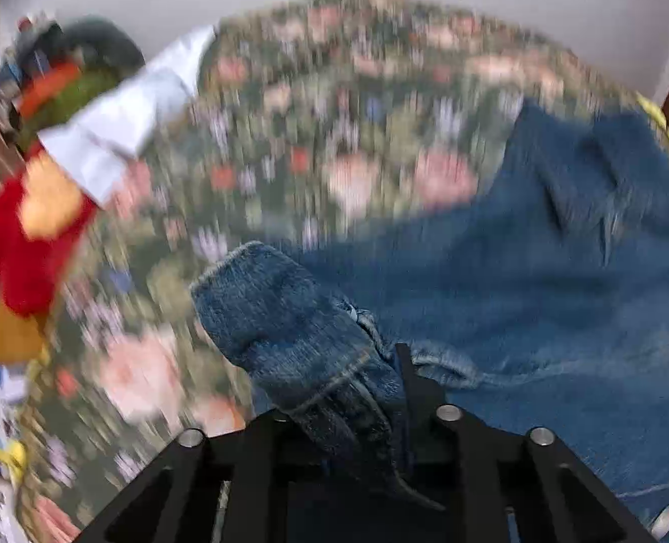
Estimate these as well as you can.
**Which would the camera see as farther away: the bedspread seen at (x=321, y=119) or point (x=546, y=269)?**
the bedspread seen at (x=321, y=119)

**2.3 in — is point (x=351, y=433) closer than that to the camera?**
no

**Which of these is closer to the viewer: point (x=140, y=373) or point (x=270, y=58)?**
point (x=140, y=373)

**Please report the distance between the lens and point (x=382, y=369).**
3.2 in

